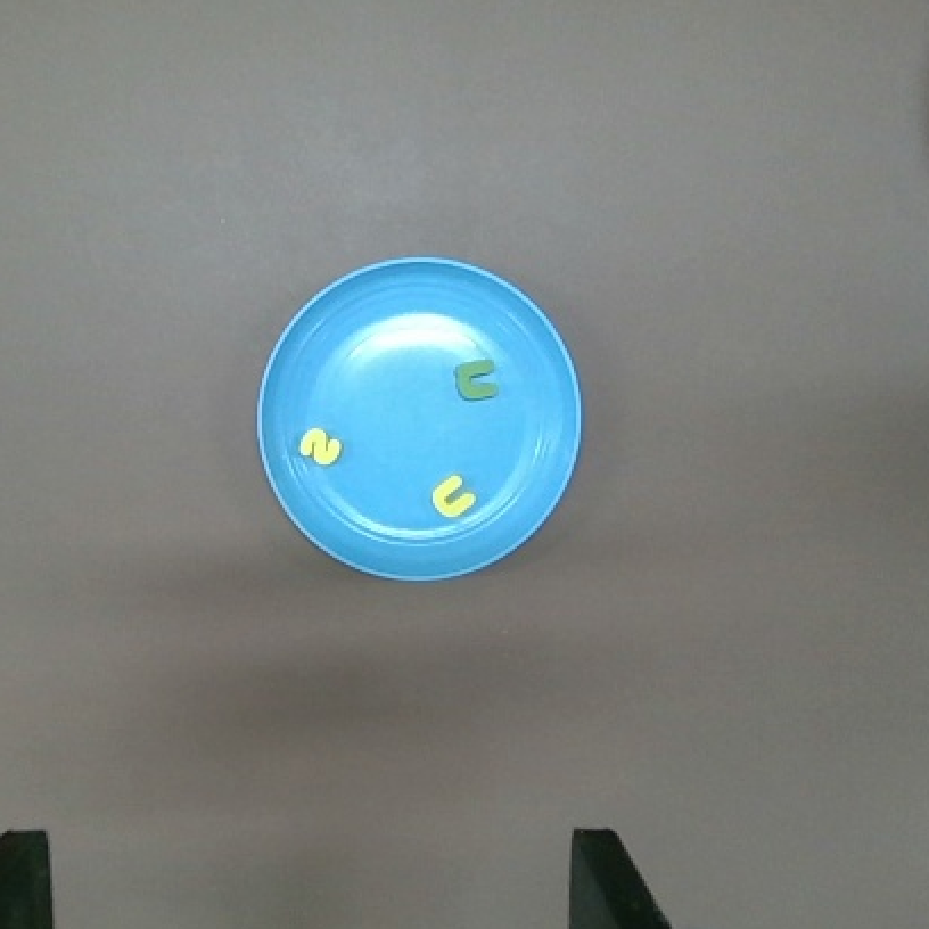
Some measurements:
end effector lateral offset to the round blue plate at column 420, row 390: 4.1 centimetres right
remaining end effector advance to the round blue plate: 40.1 centimetres
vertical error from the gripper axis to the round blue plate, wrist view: 10.6 centimetres up
